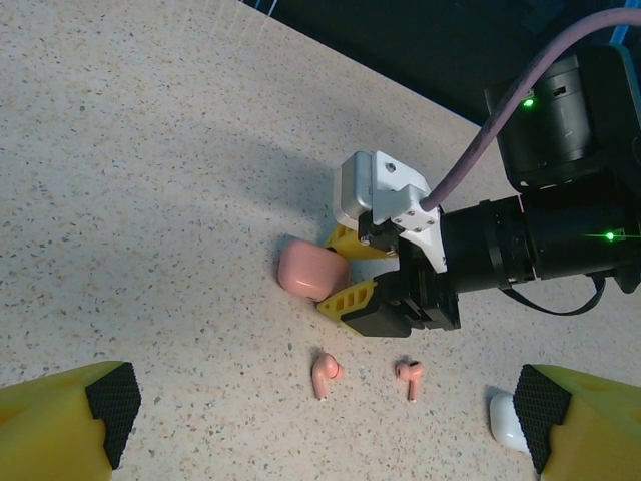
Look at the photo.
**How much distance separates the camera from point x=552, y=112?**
20.4 cm.

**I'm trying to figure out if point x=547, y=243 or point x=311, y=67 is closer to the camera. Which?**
Point x=547, y=243.

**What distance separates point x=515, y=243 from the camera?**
23.5 cm.

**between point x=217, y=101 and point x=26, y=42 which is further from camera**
Point x=217, y=101.

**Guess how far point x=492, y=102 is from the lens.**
22.2 cm.

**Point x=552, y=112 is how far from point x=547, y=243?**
7.3 cm.

